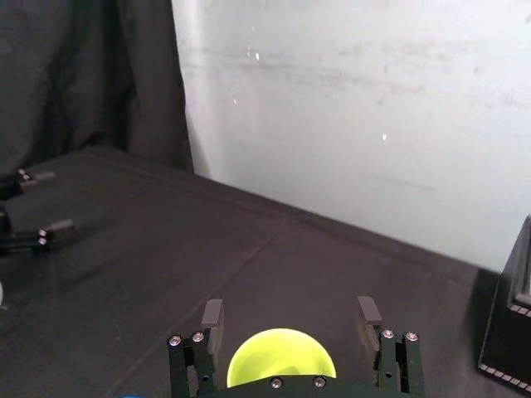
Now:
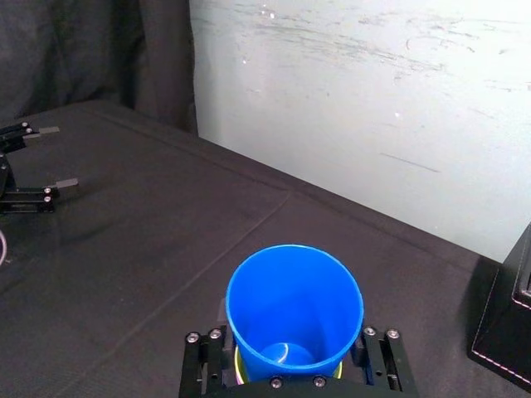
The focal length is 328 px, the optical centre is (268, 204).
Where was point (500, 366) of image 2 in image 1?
[510, 379]
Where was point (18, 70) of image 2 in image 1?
[19, 124]
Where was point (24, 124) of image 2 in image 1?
[21, 172]
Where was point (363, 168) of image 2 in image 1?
[358, 192]
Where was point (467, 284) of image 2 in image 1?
[469, 297]
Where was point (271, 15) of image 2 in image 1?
[257, 55]
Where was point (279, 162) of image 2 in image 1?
[275, 192]
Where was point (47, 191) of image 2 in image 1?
[42, 233]
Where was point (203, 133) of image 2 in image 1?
[199, 169]
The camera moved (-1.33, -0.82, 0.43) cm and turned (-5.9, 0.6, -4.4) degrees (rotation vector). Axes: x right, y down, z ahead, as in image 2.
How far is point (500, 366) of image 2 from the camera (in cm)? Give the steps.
Same point in image 1: (510, 379)
Lens distortion: small
Corrected for the turn = (510, 379) rotated by (5.9, -0.6, 4.4) degrees = (481, 353)
Disparity in x = 481 − 500 = -19 px
Pixels from centre = 481 − 268 = 213 px
Depth = (focal length × move right − pixels from centre × move ahead) ÷ disparity = (328 × (-1.33) − 213 × 0.43) ÷ (-19) = (-436.24 − 91.59) ÷ (-19) = -527.83 ÷ (-19) = 27.8 cm
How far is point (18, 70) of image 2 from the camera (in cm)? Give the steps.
Same point in image 1: (19, 124)
Lens distortion: small
Corrected for the turn = (19, 124) rotated by (5.9, -0.6, 4.4) degrees = (13, 66)
Disparity in x = 13 − 18 = -5 px, too small to triangulate
Depth ≈ 63.2 cm
